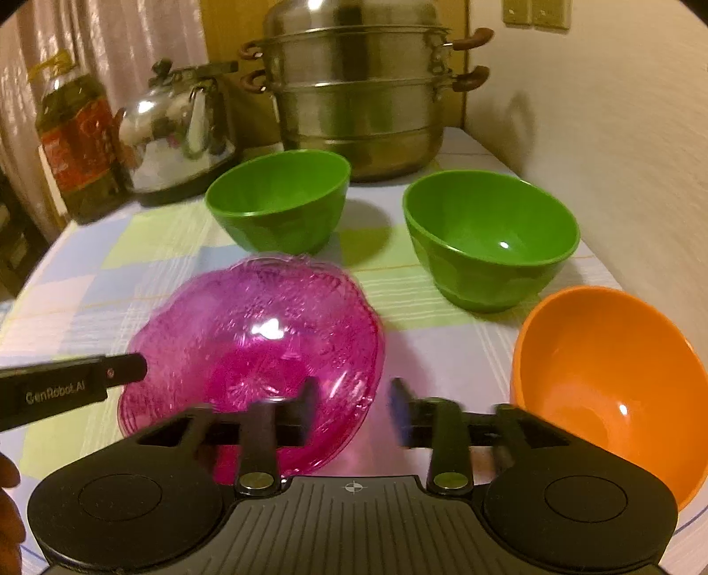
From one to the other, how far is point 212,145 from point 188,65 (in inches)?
45.95

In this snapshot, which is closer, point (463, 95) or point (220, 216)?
point (220, 216)

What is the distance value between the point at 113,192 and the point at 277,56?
403 millimetres

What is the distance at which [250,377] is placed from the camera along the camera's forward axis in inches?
9.28

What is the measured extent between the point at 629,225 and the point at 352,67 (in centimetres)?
36.6

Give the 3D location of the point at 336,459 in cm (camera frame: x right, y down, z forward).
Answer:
(-1.0, 9.9, 19.8)

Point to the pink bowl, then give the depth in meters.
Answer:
(252, 354), 0.248 meters

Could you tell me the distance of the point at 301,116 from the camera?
0.388 metres

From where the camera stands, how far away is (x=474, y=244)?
1.035 ft

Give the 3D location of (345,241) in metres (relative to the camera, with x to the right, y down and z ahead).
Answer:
(-0.006, -0.071, 0.359)

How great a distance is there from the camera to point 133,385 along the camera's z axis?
191mm

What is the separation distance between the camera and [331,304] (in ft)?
0.769

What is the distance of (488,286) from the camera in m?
0.225

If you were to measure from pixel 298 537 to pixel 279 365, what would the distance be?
7.98 inches

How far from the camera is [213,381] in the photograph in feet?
0.764

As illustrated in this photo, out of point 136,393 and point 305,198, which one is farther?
point 305,198

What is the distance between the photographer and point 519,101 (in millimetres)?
408

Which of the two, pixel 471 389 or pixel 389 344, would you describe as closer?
pixel 471 389
